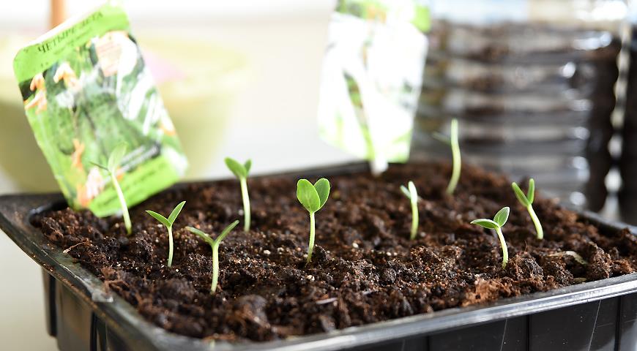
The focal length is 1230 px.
camera-to-young sprout at (116, 183) distance - 0.746 metres
line length the young sprout at (116, 183) to the spot at (28, 274) - 0.161 metres
estimated 3D distance, the spot at (365, 95) to the spot at (373, 78) - 0.014 metres
the spot at (200, 195) z distance from camera - 0.817 metres
distance from camera to the spot at (28, 274) - 0.868 metres
